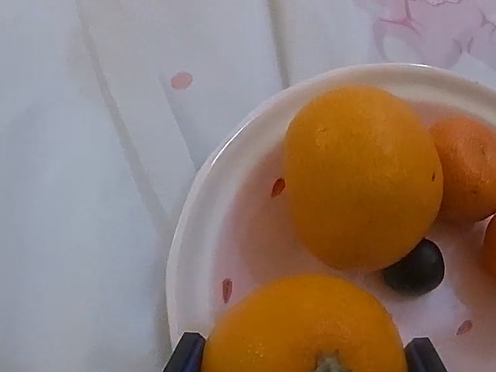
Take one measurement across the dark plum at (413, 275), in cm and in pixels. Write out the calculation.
True size ≈ 2.4 cm
Edges: (394, 291), (441, 254)
Apparent size = √((441 - 394)² + (291 - 254)²) = 60 px
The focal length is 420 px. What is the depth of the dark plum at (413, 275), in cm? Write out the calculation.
Depth = focal length · true size / apparent size = 420 · 2.4 / 60 = 16.8 cm
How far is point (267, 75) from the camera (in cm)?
18.1
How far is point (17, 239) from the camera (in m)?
0.142
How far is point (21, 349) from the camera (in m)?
0.128
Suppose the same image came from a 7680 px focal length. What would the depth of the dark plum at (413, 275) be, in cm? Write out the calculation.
Depth = focal length · true size / apparent size = 7680 · 2.4 / 60 = 307.2 cm
